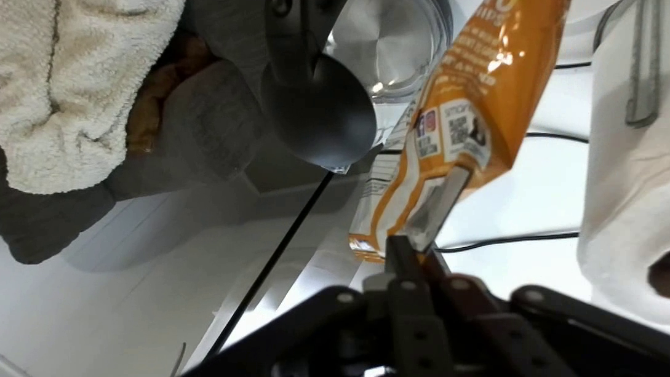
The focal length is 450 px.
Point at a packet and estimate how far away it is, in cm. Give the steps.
Location: (454, 141)
Opposite edges: (421, 94), (515, 157)
Span in the image = √((515 - 421)² + (157 - 94)²) = 113 px
Actual span ≈ 4.2 cm
Distance from the camera = focal length · actual span / span in the image = 450 · 4.2 / 113 = 16.7 cm
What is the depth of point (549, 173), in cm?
57.0
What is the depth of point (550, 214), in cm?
61.7
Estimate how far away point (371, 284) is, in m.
0.14
